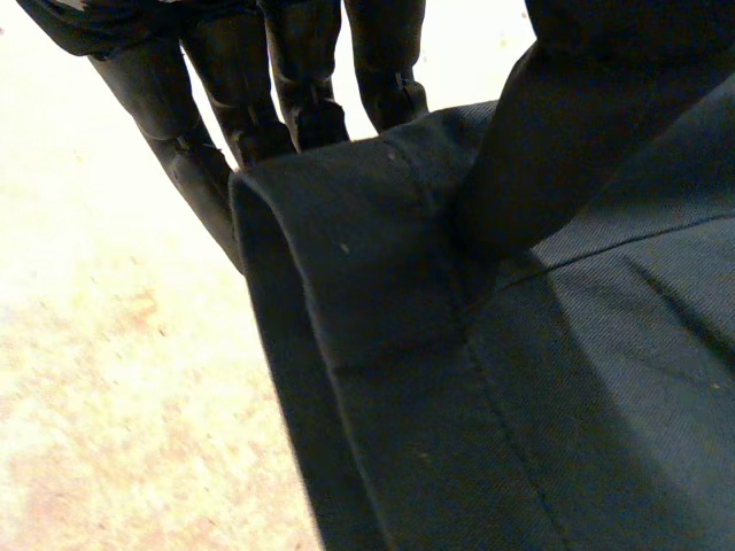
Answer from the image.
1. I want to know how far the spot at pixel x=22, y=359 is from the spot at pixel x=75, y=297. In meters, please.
About 0.069 m
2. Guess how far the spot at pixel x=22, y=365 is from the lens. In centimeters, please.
About 40.6 cm
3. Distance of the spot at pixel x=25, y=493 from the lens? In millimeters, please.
About 385 mm
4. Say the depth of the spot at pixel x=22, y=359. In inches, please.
About 16.0 in
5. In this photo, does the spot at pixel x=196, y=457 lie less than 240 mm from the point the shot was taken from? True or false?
False
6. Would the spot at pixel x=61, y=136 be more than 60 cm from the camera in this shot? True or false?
False
